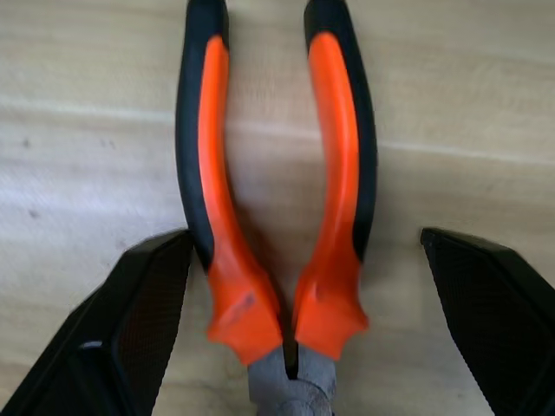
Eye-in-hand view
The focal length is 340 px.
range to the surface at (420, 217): 110 mm
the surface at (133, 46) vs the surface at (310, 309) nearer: the surface at (310, 309)
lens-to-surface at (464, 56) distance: 115 mm
